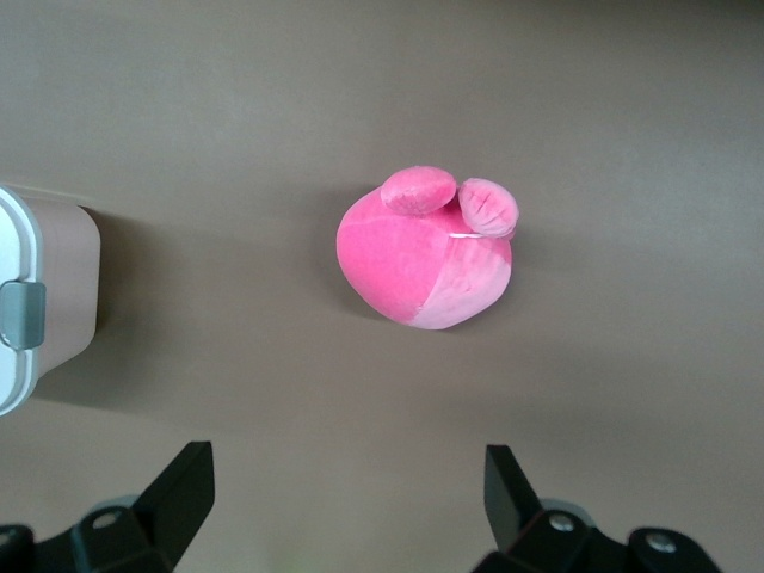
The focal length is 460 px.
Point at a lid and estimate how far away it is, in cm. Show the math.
Pixel: (22, 289)
Opposite edges: (22, 201), (22, 401)
Apparent size = 401 - 201 = 200 px
Actual size: about 19.8 cm
Depth = focal length * actual size / apparent size = 460 * 19.8 / 200 = 45.5 cm
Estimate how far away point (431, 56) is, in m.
0.522
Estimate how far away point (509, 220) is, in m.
0.373
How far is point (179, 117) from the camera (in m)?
0.542
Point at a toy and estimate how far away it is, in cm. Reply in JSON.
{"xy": [423, 244], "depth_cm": 41.4}
